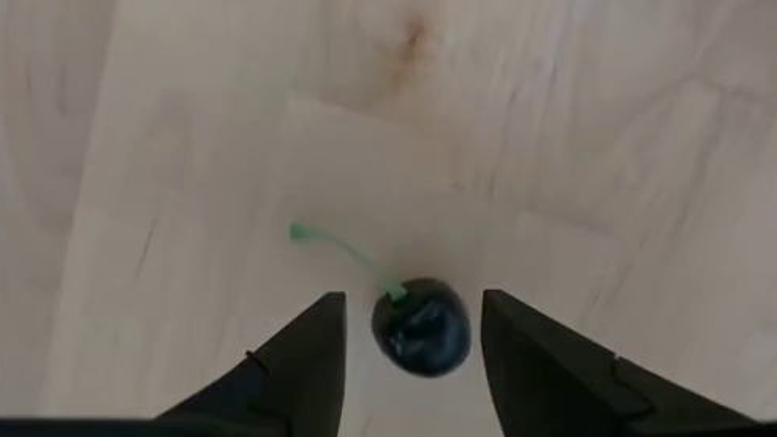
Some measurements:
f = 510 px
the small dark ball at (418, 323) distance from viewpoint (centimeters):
12.0
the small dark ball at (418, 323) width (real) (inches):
0.9
